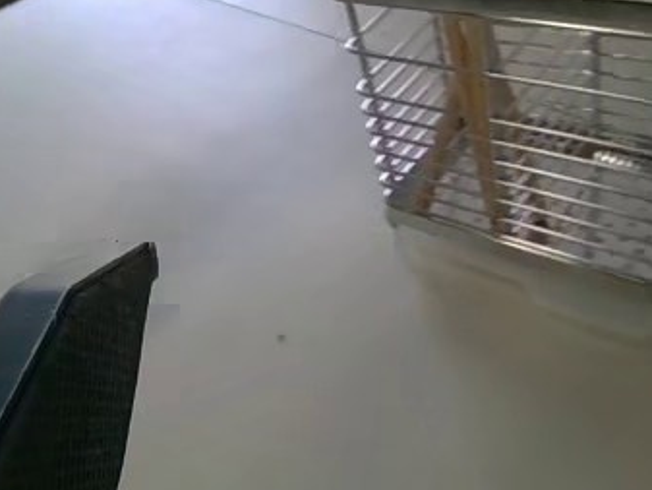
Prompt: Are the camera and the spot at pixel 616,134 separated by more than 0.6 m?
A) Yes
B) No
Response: B) No

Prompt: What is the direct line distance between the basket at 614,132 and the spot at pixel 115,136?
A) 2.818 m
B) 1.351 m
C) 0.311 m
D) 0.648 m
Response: C) 0.311 m

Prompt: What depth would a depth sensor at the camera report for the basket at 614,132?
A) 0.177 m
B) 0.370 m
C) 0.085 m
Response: B) 0.370 m

